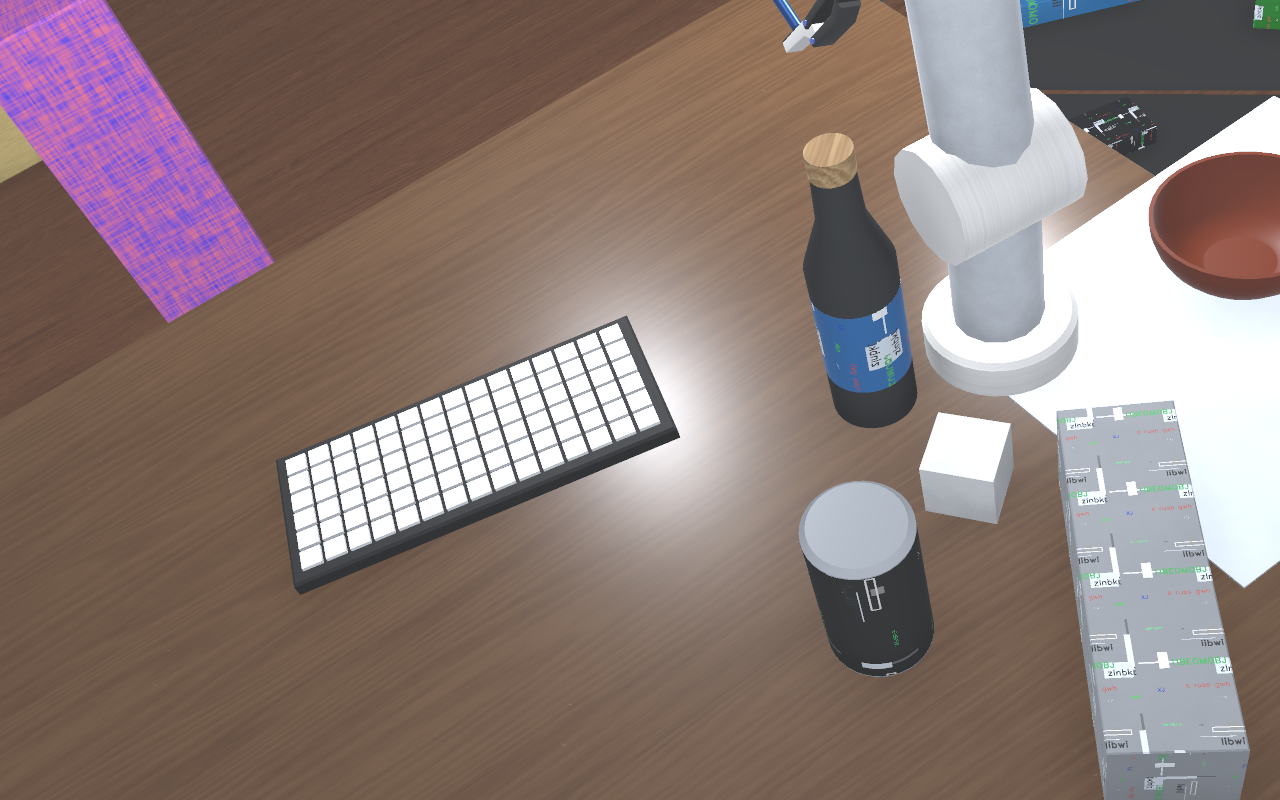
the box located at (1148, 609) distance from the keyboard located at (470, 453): 19 inches
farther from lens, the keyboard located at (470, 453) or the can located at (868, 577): the keyboard
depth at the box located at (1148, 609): 28 inches
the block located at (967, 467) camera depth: 33 inches
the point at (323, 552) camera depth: 38 inches
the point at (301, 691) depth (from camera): 36 inches
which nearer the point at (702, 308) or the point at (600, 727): the point at (600, 727)
